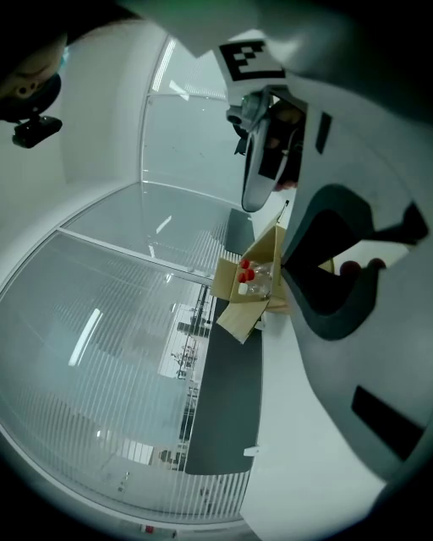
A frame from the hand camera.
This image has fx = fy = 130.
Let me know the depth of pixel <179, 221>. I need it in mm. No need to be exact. 1011 mm
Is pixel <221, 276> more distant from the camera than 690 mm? no
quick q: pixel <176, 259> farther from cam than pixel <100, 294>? yes
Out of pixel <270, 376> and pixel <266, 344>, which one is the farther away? pixel <266, 344>
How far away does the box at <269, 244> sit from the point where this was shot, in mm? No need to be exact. 397 mm
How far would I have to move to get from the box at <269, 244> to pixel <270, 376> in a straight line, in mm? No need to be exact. 489 mm
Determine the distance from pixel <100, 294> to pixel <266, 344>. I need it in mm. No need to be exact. 821 mm
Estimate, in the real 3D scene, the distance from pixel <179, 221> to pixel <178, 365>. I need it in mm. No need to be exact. 988 mm
